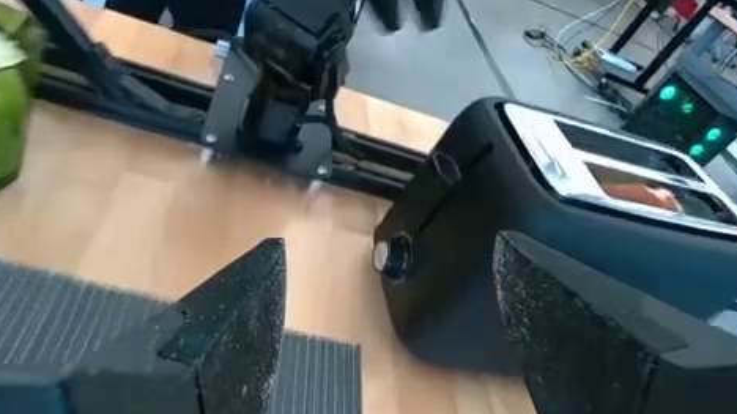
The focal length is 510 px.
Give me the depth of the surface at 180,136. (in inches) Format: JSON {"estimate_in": 17.9}
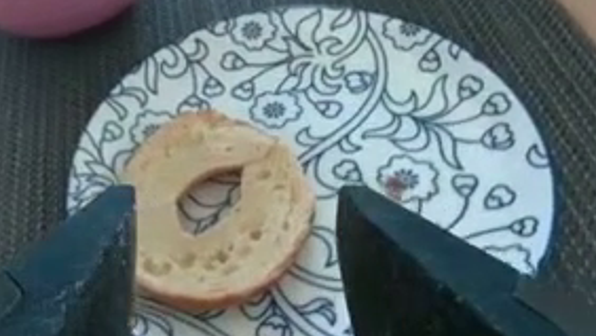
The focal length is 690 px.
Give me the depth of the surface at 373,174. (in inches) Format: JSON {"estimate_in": 12.9}
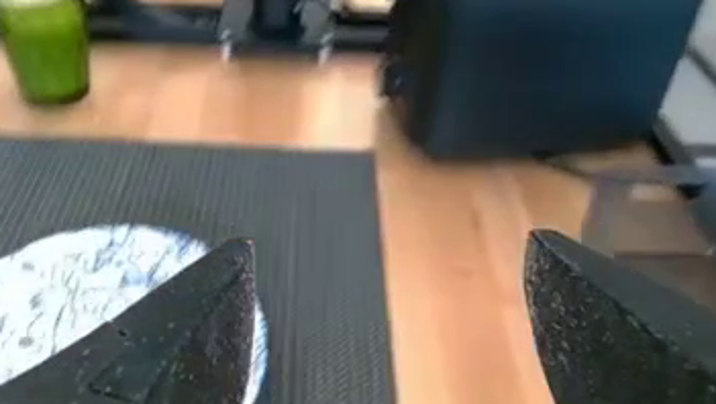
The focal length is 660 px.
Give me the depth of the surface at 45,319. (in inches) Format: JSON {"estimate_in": 16.8}
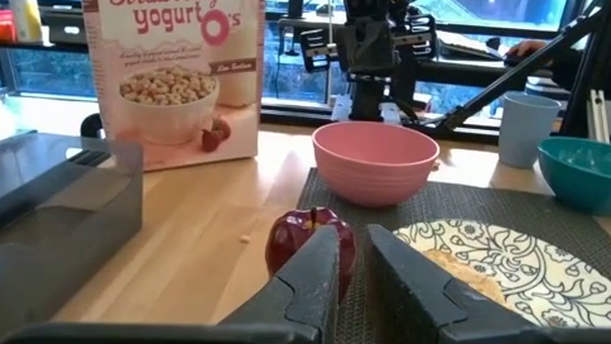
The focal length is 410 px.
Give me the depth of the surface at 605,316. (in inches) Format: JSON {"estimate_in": 12.6}
